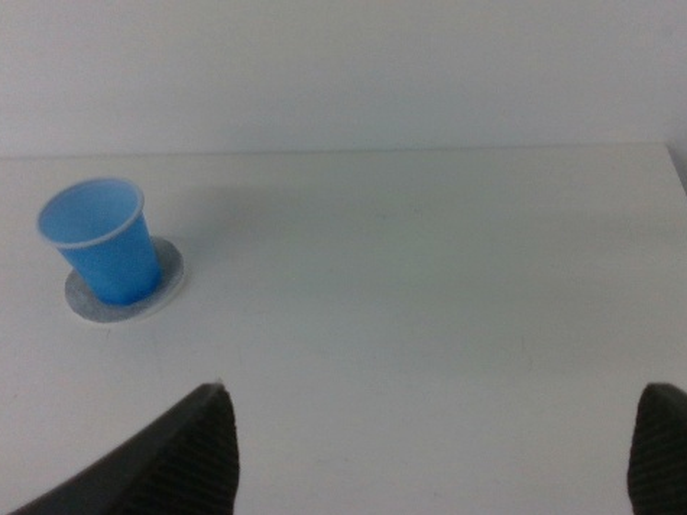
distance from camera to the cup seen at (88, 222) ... 18.7 in
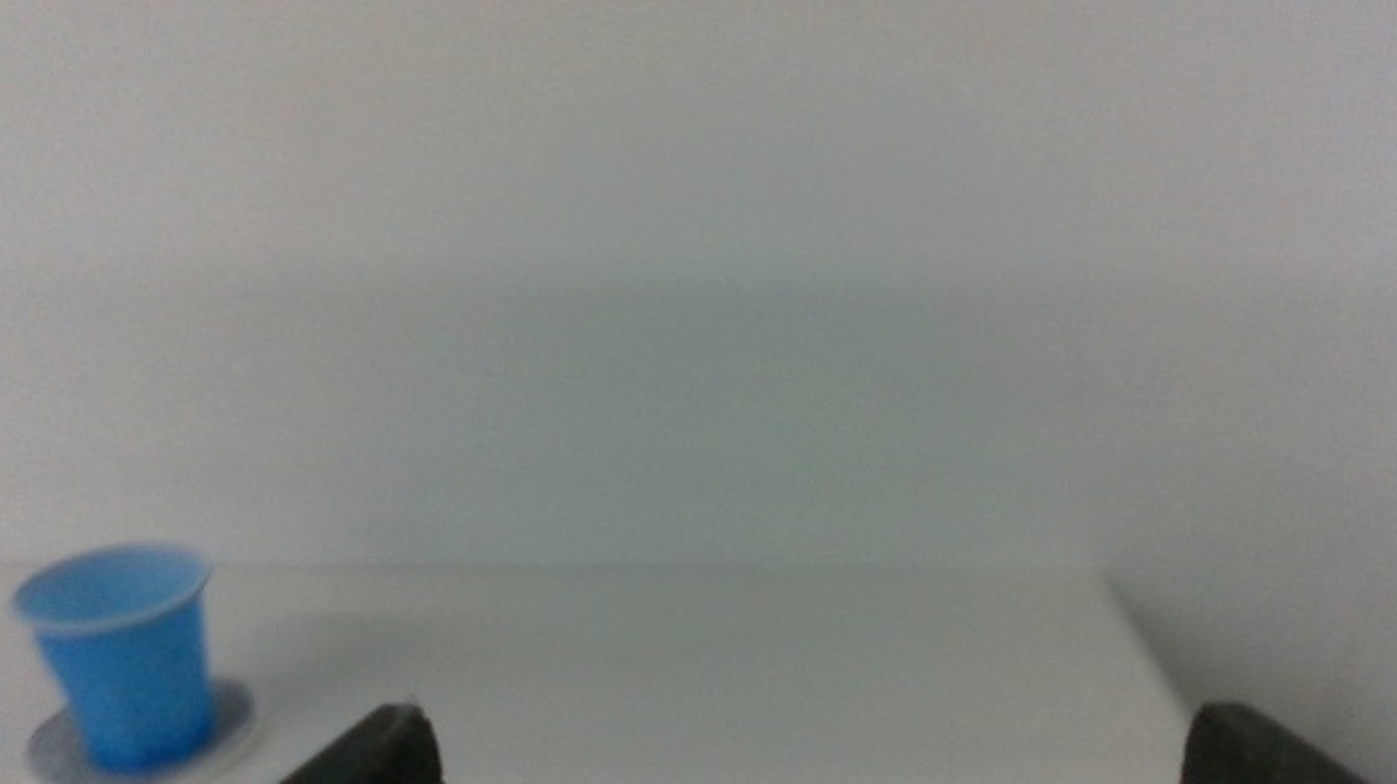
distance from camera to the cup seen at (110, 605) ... 19.5 in
